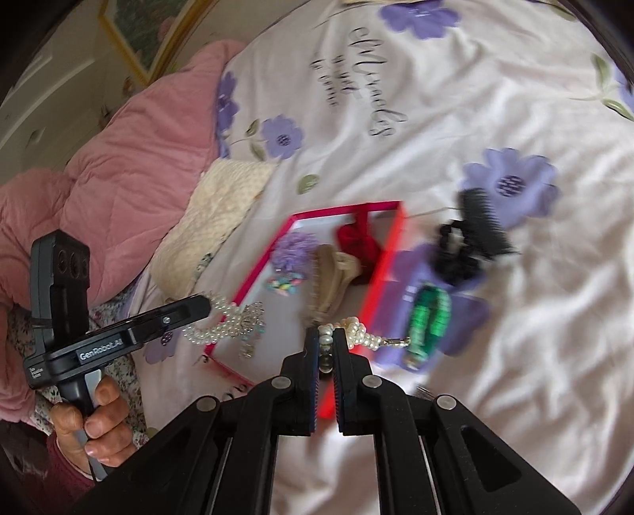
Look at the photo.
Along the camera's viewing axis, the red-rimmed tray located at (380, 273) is 0.261 m out.
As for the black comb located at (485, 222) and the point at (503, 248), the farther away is the black comb located at (485, 222).
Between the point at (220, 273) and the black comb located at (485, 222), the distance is 0.481 m.
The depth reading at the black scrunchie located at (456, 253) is 0.251 m.
